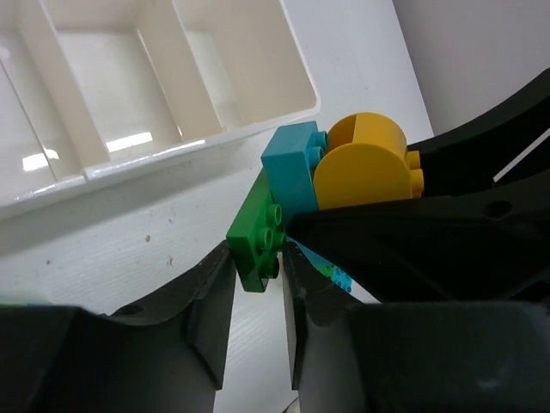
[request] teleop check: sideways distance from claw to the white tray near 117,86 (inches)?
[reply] 4.9 left
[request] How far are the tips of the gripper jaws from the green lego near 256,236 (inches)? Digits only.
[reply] 0.7
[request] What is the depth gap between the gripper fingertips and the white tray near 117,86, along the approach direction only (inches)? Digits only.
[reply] 6.8
